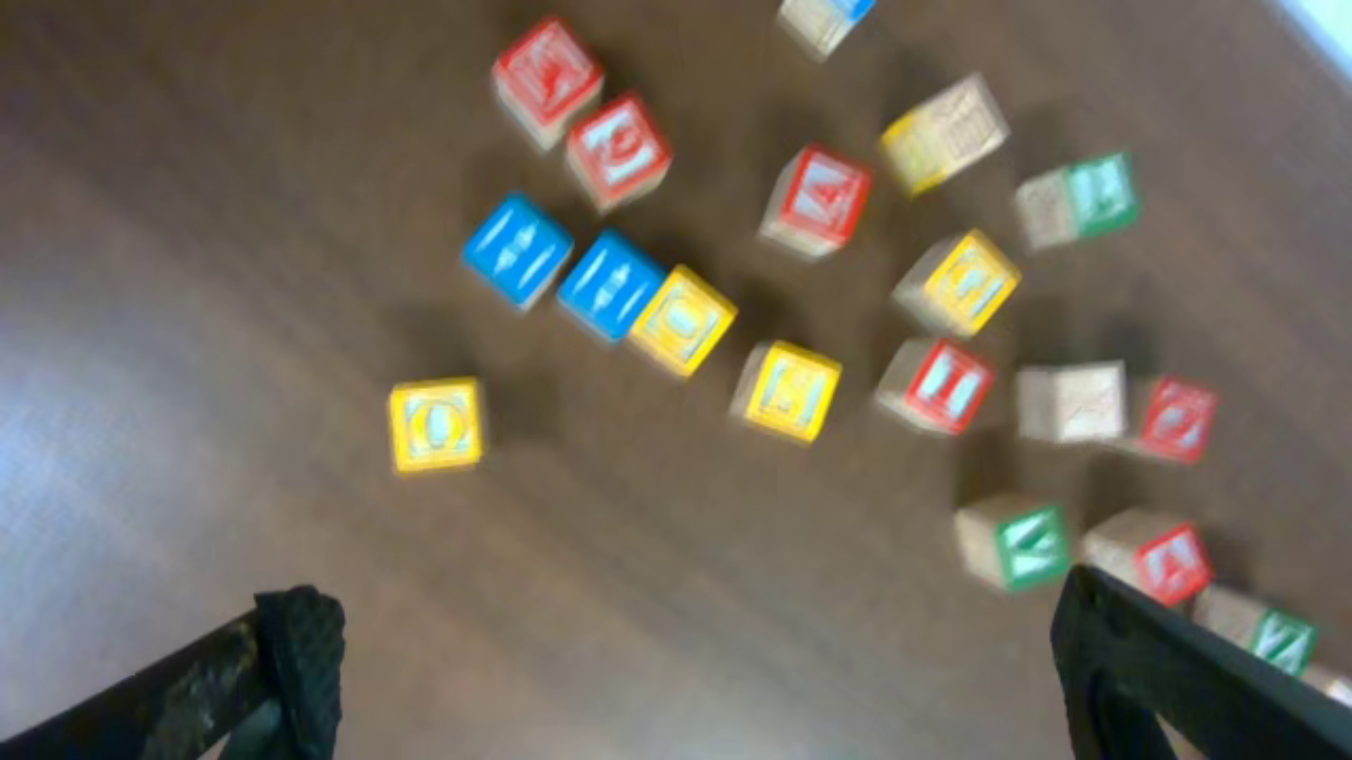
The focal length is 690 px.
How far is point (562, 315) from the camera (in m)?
0.295
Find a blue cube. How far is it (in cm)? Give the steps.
Position in the image: (518, 250)
Edges: (485, 221), (552, 280)
Apparent size = √((552 - 485)² + (280 - 221)²) = 89 px
Real size ≈ 3.3 cm
Depth = focal length × real size / apparent size = 690 × 3.3 / 89 = 25.6 cm
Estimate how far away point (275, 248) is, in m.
0.279
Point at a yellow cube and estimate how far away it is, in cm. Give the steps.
Position in the image: (687, 317)
Edges: (657, 358), (710, 287)
Apparent size = √((710 - 657)² + (358 - 287)²) = 89 px
Real size ≈ 3.5 cm
Depth = focal length × real size / apparent size = 690 × 3.5 / 89 = 27.1 cm
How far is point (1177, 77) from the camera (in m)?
0.335
